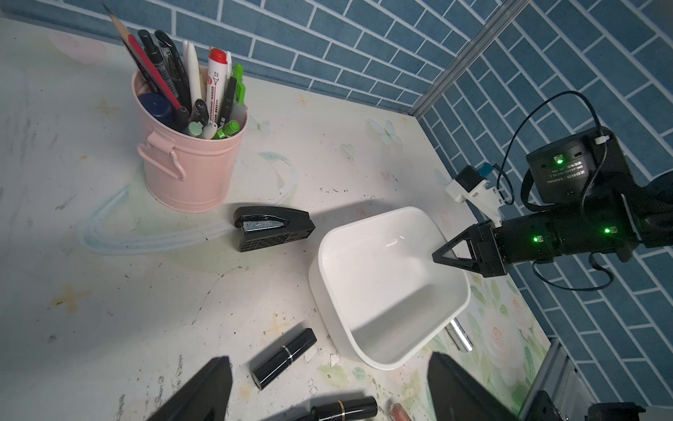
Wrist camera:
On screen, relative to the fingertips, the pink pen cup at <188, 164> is higher.
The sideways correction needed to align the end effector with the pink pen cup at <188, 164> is 13.1cm to the left.
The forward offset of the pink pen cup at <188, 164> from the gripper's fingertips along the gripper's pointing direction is 15.8cm.
